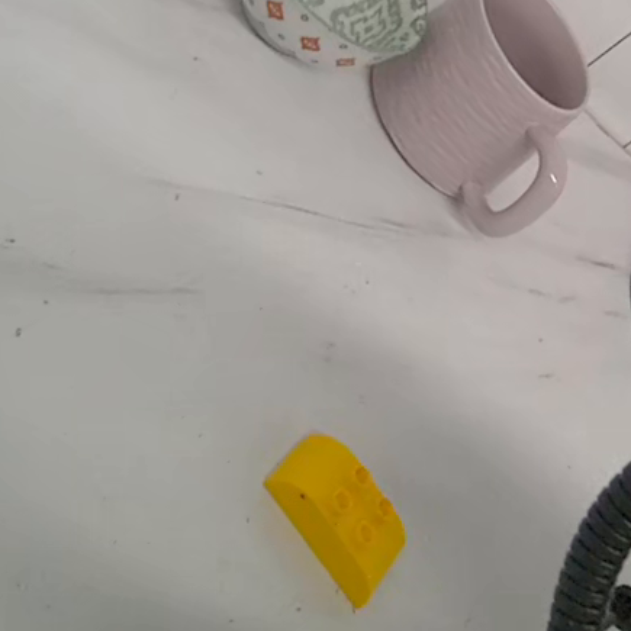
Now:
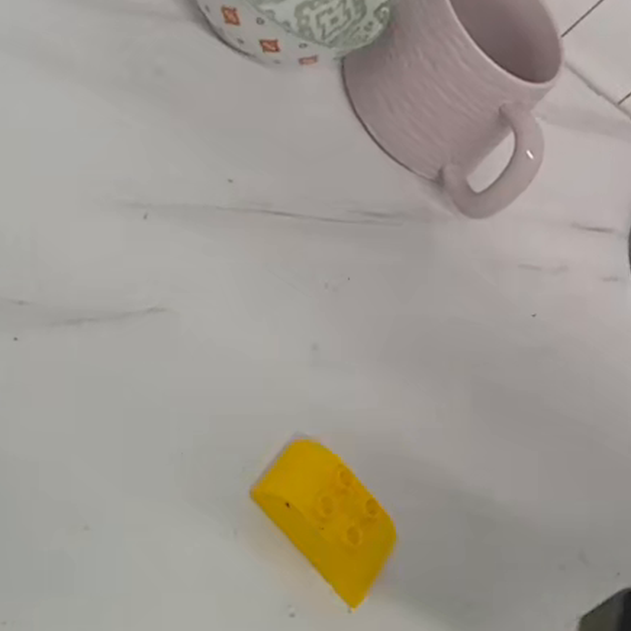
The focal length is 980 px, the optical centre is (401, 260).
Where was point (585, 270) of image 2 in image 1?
[589, 302]
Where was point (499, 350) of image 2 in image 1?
[505, 371]
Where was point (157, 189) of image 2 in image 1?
[188, 173]
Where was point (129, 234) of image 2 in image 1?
[159, 213]
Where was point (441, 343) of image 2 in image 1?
[451, 357]
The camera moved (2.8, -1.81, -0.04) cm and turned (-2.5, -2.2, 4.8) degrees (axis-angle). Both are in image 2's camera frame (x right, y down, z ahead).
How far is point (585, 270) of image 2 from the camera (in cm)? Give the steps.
In image 1: (589, 302)
Lens distortion: small
Corrected for the turn = (589, 302) rotated by (2.5, 2.2, -4.8) degrees = (629, 242)
Parallax in x = 629 - 585 = 44 px
Pixels from centre = 629 - 401 = 228 px
Depth = (focal length × move right - pixels from centre × move ahead) / parallax = (980 × 2.8 - 228 × (-0.04)) / 44 = (2744 - (-9.12)) / 44 = 2753.12 / 44 = 62.6 cm
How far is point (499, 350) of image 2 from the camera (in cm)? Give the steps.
In image 1: (505, 371)
Lens distortion: small, but non-square pixels can throw off triangulation
Depth ≈ 54.0 cm
